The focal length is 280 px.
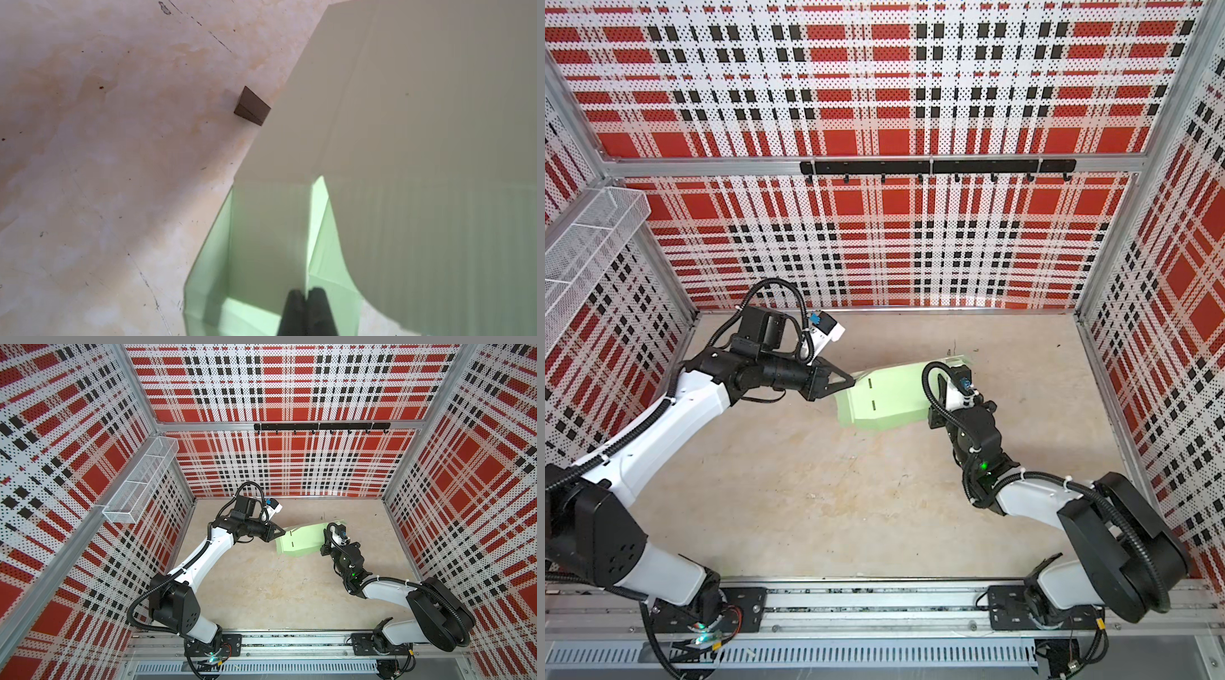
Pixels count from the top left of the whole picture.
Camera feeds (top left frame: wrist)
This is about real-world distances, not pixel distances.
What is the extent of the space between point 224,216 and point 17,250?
9.93 inches

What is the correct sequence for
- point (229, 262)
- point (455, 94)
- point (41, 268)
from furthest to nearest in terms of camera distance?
point (41, 268) → point (229, 262) → point (455, 94)

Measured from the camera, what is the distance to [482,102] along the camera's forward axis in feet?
0.274

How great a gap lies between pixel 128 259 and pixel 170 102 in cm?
17.0

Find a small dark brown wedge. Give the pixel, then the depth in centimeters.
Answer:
(252, 106), 38.3 centimeters

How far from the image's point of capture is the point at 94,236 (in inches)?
11.73

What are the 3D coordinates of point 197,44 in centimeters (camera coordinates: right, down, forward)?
(-9.7, -16.4, 40.3)

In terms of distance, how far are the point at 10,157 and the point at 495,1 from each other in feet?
1.268

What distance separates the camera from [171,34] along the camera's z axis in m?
0.393

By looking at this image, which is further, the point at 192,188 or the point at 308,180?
the point at 192,188

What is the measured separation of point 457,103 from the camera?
0.089 meters

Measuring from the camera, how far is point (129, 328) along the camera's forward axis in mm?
287

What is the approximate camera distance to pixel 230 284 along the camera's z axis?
0.121 m

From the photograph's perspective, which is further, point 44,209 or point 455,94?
point 44,209

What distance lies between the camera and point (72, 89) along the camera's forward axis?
329mm

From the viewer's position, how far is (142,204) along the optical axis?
0.319 m

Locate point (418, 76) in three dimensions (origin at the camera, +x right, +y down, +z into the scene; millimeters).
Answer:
(62, -36, 107)

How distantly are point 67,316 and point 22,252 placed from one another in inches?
2.50
